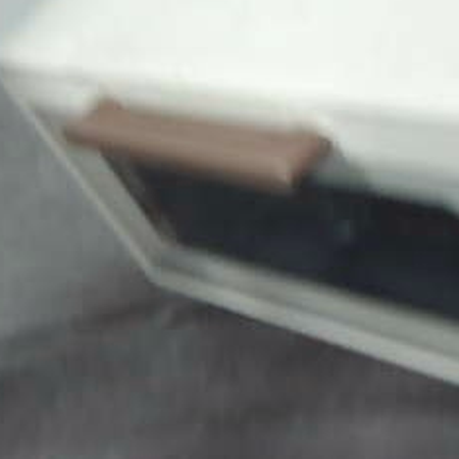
The estimated width of the handle is 0.8in.
